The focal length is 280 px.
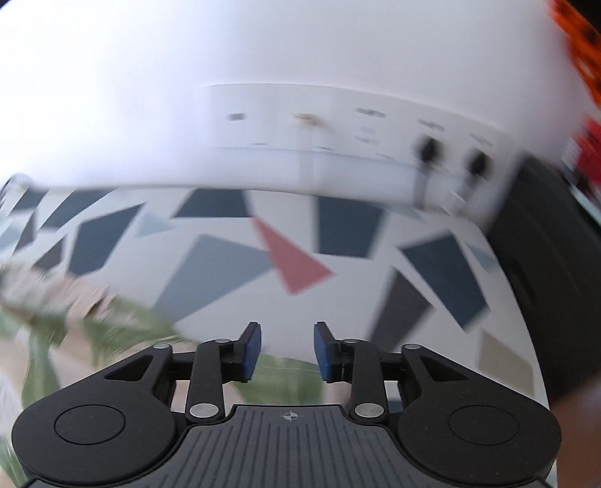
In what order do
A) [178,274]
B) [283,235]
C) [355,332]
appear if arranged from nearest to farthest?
[355,332], [178,274], [283,235]

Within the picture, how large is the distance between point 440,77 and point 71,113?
0.586 meters

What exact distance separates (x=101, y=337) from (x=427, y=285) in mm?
338

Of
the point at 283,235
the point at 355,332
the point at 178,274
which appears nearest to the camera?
the point at 355,332

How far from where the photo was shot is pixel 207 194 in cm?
39.9

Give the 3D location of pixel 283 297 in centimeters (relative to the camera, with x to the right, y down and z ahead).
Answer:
(-0.2, 3.6, 27.2)

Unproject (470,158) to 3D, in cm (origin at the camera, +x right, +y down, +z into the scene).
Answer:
(27.3, -15.0, 33.2)

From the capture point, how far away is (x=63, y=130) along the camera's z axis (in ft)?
1.171

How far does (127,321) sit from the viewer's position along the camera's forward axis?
0.227 metres

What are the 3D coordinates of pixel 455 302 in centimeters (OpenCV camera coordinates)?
(18.7, 4.7, 26.8)

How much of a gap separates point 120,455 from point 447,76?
437 mm

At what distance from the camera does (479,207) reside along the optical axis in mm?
378

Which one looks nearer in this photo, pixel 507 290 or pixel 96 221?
pixel 507 290

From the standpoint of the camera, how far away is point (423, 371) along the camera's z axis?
71 millimetres

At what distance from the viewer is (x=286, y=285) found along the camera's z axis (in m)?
0.282

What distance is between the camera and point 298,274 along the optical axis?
0.961 feet

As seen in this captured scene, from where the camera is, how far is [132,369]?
0.074 m

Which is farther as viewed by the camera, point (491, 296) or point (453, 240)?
point (453, 240)

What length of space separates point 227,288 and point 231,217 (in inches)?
4.72

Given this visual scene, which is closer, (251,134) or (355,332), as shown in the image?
(355,332)

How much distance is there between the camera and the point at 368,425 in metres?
0.054

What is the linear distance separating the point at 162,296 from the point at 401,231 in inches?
11.82

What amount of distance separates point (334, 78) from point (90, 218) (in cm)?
40.8
